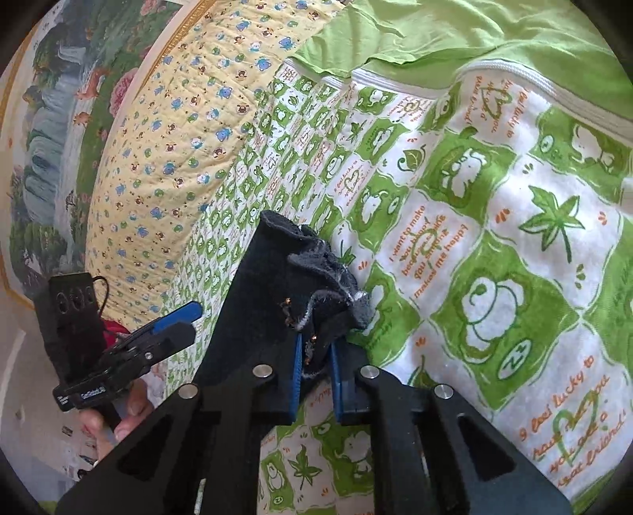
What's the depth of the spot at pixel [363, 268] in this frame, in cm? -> It's about 12.8 centimetres away.
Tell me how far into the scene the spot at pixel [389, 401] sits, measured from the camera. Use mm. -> About 62 millimetres from the camera.
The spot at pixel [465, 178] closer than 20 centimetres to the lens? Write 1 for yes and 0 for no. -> 1
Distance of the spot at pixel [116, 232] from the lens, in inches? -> It's about 21.1 inches away.
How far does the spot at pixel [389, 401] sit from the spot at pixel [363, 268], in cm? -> 7.6 centimetres or so.
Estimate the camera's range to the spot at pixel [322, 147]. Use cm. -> Estimated at 24.1 centimetres.
